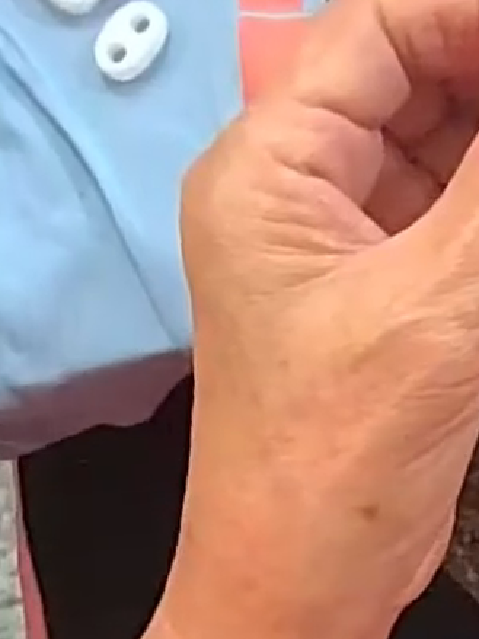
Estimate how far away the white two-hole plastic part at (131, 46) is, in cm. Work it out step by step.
Endpoints: (130, 1), (130, 82)
True span ≈ 2.2 cm
Span in the image = 82 - 1 = 81 px
Focal length ≈ 1040 px
Depth = focal length * true span / span in the image = 1040 * 2.2 / 81 = 28.2 cm
